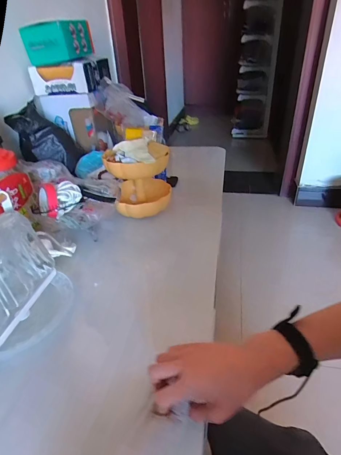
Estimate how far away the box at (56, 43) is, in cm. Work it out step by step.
Endpoints: (24, 48), (91, 33)
Actual span ≈ 25.2 cm
Span in pixels = √((91 - 24)² + (48 - 33)²) = 69 px
Focal length ≈ 290 px
Depth = focal length × actual span / span in pixels = 290 × 25.2 / 69 = 105.9 cm
